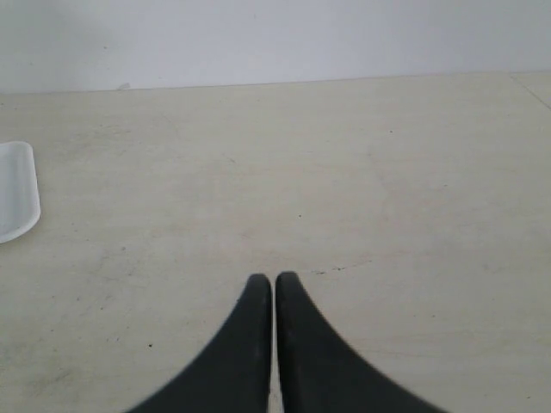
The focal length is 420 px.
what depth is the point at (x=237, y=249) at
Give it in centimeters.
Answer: Approximately 36.0cm.
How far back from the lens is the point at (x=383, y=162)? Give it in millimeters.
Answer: Approximately 460mm.
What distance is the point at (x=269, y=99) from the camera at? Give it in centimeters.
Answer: Approximately 61.0cm.
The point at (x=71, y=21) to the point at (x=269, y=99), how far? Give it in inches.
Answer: Approximately 11.7in.
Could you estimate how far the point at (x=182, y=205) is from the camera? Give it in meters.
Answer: Approximately 0.415m.
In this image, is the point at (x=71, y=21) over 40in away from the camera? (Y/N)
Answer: N.
